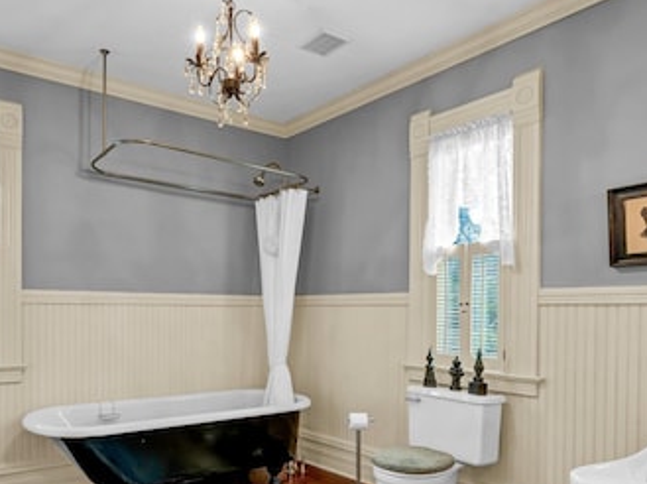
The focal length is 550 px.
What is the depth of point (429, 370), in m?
3.432
